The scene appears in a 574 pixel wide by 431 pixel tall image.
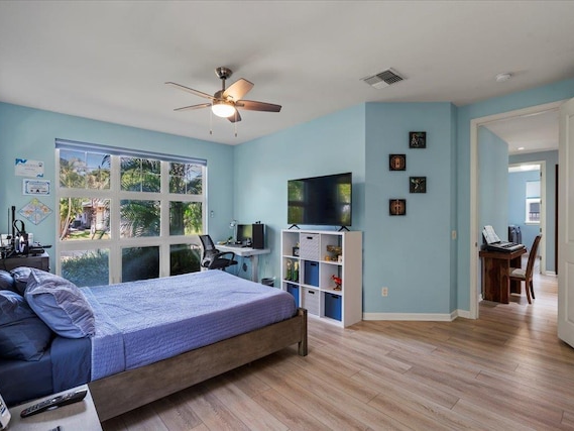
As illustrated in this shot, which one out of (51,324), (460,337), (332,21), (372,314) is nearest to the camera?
(51,324)

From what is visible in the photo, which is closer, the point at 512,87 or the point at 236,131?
the point at 512,87

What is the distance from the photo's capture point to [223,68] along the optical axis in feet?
8.83

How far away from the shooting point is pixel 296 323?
8.93 ft

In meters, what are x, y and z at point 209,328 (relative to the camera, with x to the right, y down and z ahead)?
(-0.57, 0.84, 2.21)

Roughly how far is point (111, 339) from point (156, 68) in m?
2.32

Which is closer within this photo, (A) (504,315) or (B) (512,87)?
(B) (512,87)

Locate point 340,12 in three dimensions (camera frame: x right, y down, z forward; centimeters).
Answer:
(36, -136, 198)

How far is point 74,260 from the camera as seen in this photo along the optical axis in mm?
4274

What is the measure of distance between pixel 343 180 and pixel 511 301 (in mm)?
3272

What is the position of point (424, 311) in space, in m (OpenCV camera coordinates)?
(1.70, 1.18, 3.60)

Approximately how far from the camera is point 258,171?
5277mm

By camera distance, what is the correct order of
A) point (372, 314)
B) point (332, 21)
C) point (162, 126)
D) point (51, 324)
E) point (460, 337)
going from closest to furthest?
1. point (51, 324)
2. point (332, 21)
3. point (460, 337)
4. point (372, 314)
5. point (162, 126)

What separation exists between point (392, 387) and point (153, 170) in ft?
15.0

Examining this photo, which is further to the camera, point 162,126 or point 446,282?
point 162,126

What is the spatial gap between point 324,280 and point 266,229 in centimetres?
169

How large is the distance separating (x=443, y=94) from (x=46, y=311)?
404 cm

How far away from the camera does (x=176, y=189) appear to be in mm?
5198

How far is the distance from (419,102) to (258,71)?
205 centimetres

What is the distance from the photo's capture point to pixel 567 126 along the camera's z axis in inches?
112

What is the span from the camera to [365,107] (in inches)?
143

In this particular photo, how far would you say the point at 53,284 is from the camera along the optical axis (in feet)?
6.27

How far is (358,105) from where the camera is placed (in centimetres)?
369
